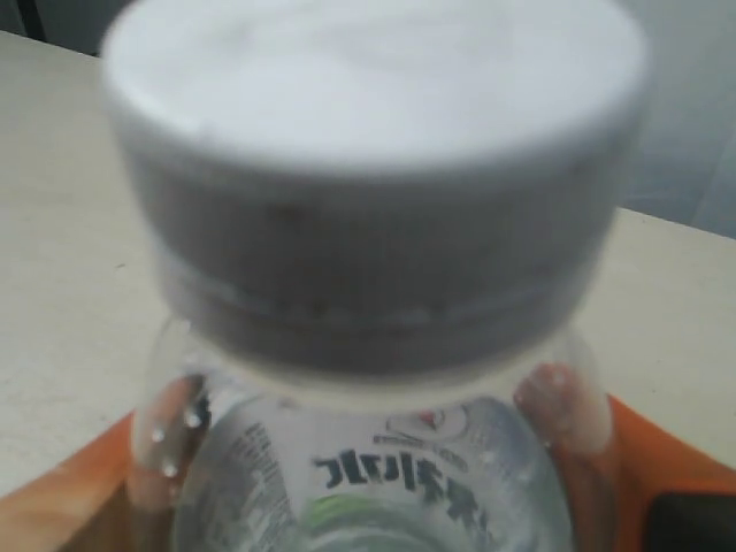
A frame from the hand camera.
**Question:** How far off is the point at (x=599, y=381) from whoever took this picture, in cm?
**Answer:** around 31.0 cm

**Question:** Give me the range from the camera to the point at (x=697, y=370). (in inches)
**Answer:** around 12.5 in

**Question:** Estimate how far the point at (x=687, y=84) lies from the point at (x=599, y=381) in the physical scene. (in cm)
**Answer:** around 24.1 cm

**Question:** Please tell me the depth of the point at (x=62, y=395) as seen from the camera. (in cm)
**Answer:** around 29.8 cm

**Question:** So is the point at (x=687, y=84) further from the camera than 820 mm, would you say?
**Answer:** no

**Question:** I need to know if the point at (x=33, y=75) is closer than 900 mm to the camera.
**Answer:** yes

